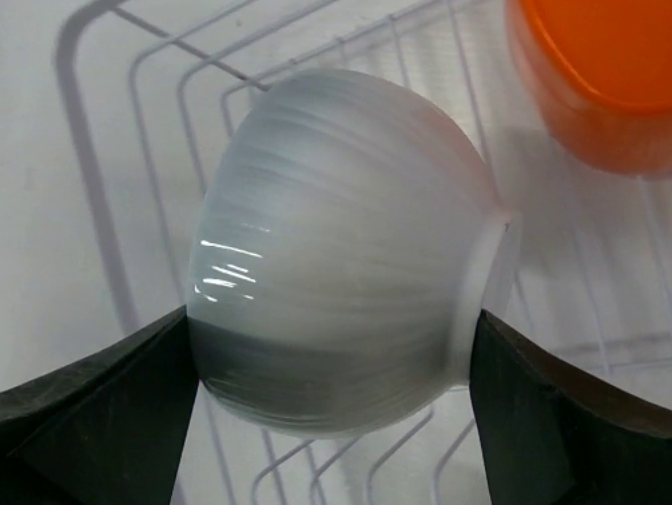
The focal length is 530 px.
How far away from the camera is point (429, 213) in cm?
12.9

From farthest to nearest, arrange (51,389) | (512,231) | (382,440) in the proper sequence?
(382,440)
(512,231)
(51,389)

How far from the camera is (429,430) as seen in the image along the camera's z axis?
0.300m

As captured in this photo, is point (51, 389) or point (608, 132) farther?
point (608, 132)

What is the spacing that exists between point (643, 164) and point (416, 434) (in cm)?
18.9

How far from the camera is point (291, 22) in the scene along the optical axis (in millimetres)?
311

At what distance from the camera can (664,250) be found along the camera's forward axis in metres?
0.238

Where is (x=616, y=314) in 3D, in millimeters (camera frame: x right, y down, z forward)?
(136, 30, 250)

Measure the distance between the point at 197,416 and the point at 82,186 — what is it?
0.194m

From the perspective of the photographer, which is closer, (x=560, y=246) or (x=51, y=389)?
(x=51, y=389)

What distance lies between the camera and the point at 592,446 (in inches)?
2.65

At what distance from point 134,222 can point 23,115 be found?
143 millimetres

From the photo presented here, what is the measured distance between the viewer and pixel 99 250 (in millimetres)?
404

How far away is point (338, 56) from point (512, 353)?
0.782 ft

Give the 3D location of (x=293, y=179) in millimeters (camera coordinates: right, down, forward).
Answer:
(-10, -17, 124)

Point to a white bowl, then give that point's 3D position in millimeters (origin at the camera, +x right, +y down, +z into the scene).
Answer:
(342, 285), at (2, 7, 121)

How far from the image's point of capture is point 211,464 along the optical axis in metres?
0.378

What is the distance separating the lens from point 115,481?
0.097m
